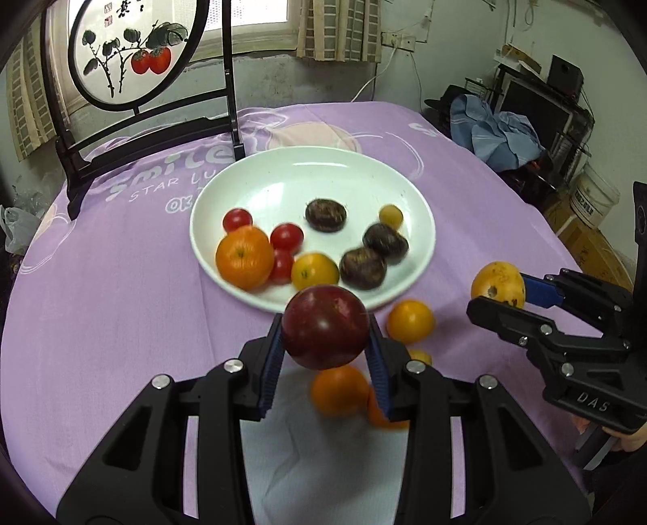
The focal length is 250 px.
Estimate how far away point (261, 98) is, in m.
0.871
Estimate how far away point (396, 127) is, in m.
0.446
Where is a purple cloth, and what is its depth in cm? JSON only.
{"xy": [121, 306], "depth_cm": 18.5}
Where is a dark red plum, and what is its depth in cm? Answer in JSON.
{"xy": [326, 326], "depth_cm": 9.3}
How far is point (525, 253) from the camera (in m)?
0.260
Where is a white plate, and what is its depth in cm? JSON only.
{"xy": [323, 169], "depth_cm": 32.6}
